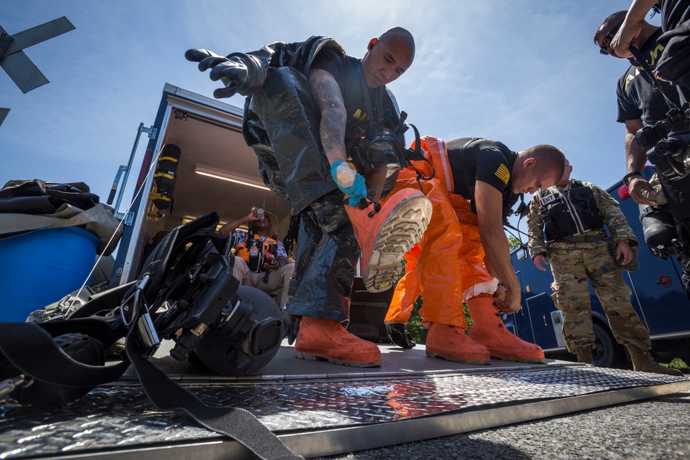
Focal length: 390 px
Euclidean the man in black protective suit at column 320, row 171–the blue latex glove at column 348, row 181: 0.6 feet
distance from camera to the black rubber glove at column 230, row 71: 4.0 feet
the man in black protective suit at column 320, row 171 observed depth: 4.6 feet
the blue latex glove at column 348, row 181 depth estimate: 4.1 feet
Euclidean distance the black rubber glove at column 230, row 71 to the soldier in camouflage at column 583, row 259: 8.7 feet
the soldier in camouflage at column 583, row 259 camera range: 8.9 feet
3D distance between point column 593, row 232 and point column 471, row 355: 5.7 feet
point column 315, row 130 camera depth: 4.7 feet
